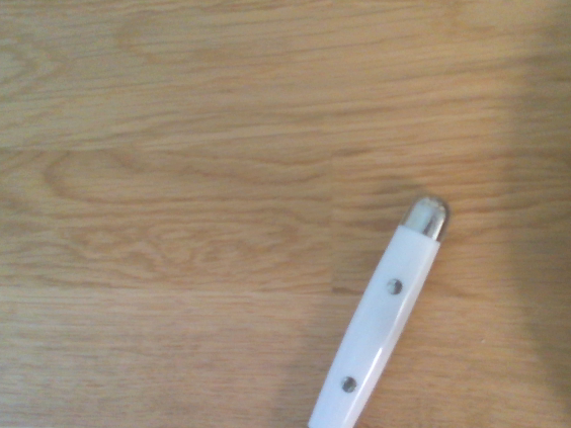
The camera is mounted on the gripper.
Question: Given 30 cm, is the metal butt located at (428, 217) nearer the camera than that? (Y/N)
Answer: Y

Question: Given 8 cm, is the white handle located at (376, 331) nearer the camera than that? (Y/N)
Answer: N

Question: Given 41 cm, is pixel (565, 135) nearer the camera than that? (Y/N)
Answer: Y

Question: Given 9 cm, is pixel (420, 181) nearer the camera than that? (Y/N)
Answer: N

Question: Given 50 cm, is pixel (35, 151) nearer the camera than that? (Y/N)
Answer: Y

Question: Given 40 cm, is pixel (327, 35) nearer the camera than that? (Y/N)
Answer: Y

